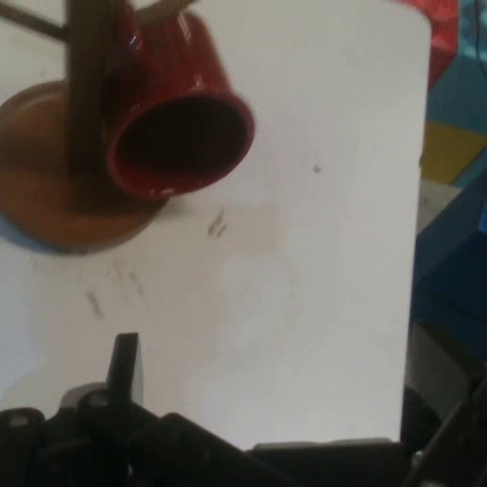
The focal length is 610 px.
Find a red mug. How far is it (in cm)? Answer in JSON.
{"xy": [179, 127], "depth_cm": 43.9}
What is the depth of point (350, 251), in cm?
47.3
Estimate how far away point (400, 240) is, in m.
0.48
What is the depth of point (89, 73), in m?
0.36
